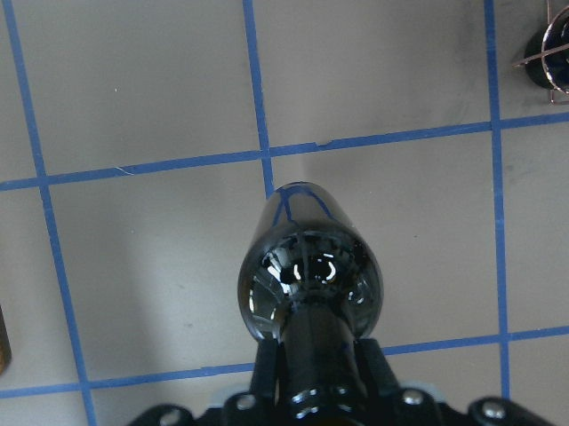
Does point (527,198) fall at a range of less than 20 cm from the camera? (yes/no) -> no
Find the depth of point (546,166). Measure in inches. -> about 17.5 in
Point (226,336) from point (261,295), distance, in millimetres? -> about 305 mm
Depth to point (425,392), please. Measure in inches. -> about 4.5 in
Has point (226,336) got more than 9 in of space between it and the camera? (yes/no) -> yes
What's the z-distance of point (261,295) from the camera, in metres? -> about 0.190 m
